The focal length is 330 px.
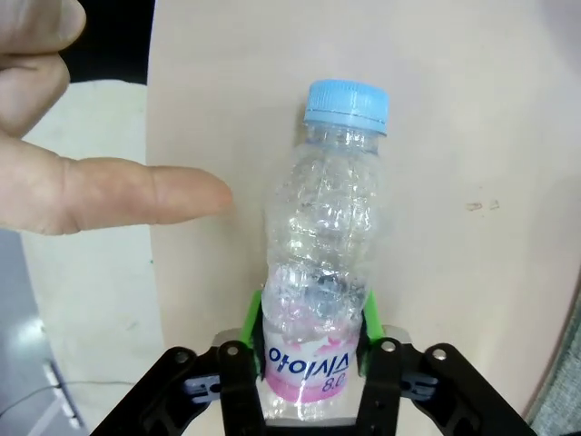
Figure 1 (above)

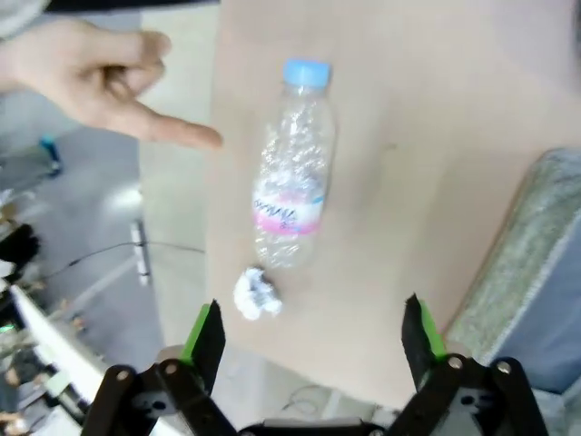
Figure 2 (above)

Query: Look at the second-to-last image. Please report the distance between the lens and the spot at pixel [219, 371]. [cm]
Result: Around 9.7 cm.
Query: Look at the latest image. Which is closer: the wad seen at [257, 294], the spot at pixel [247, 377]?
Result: The wad seen at [257, 294].
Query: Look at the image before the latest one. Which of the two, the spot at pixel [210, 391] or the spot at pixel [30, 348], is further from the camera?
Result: That would be the spot at pixel [30, 348].
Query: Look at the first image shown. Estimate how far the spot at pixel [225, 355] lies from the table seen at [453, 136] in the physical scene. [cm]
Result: Close to 14.2 cm.
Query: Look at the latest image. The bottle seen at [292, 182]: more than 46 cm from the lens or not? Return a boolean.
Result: False
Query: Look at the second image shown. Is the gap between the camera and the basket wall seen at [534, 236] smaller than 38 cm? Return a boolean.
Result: True
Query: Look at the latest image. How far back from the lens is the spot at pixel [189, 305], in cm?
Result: Depth: 202.3 cm.
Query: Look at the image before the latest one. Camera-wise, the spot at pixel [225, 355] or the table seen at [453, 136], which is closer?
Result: The nearer one is the spot at pixel [225, 355].
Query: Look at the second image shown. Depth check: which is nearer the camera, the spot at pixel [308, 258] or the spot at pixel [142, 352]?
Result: The spot at pixel [308, 258] is closest.
